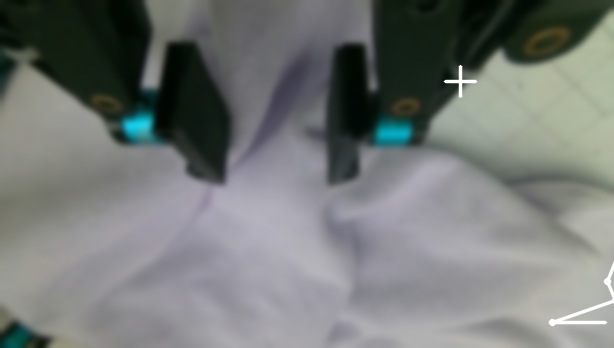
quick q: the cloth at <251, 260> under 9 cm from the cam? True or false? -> false
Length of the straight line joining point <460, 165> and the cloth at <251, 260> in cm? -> 13.0 cm
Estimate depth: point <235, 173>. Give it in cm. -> 14.7 cm
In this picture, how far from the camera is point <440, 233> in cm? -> 17.1 cm
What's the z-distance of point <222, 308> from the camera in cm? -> 20.5 cm
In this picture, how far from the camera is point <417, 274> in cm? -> 18.6 cm
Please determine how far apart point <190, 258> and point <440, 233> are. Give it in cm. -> 14.8 cm
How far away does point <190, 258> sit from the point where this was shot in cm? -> 19.4 cm
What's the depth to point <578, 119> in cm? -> 14.8 cm
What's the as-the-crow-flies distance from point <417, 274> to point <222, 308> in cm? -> 12.6 cm
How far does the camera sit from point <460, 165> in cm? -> 15.5 cm
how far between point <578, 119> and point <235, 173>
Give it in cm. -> 16.4 cm
